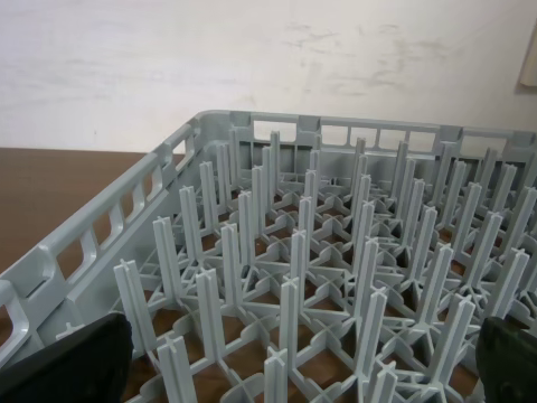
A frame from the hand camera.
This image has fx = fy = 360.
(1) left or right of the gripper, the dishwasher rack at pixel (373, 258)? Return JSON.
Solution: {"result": "right"}
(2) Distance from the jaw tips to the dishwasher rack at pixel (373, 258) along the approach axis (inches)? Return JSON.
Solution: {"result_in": 5.9}
